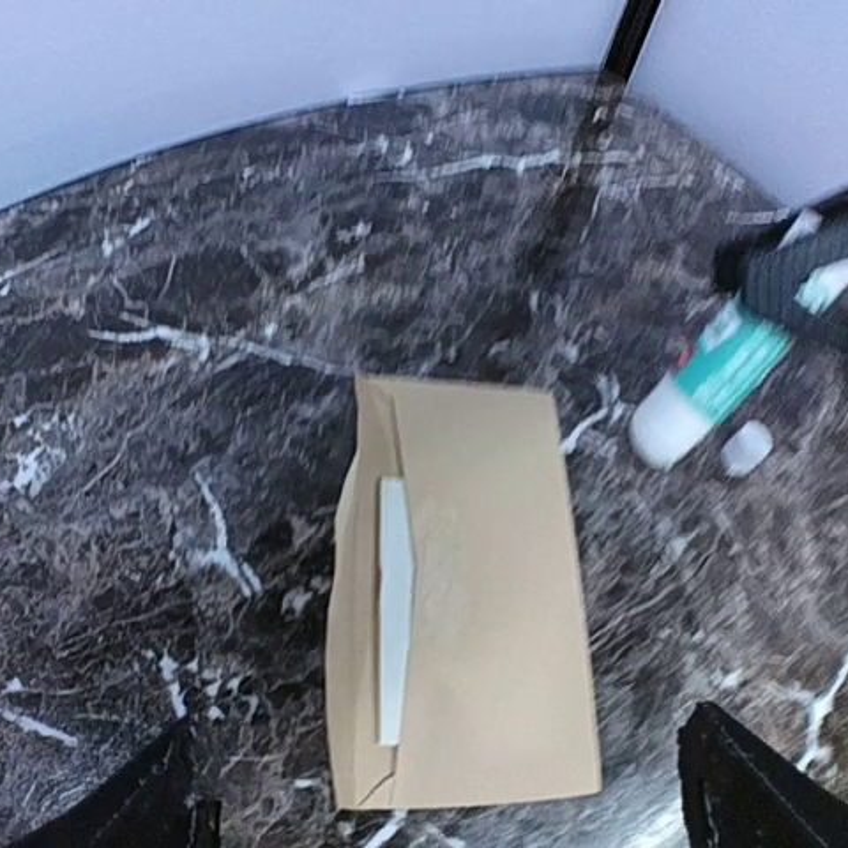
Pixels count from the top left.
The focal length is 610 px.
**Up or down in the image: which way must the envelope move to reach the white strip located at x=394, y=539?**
up

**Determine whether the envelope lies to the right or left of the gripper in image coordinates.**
right

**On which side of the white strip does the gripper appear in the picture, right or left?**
right

